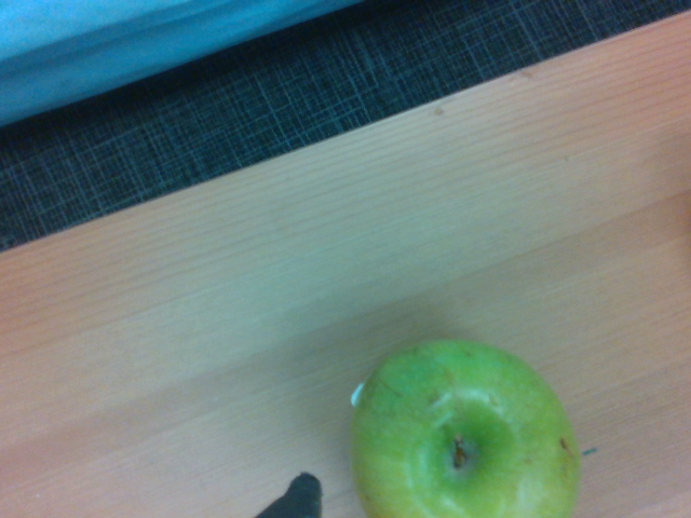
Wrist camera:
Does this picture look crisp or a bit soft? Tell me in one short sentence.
The picture looks a bit soft and grainy.

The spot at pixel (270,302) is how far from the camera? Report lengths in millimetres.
232

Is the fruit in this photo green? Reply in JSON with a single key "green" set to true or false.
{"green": true}

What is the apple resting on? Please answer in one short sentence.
The apple is resting on a light wooden surface.

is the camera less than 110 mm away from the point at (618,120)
No

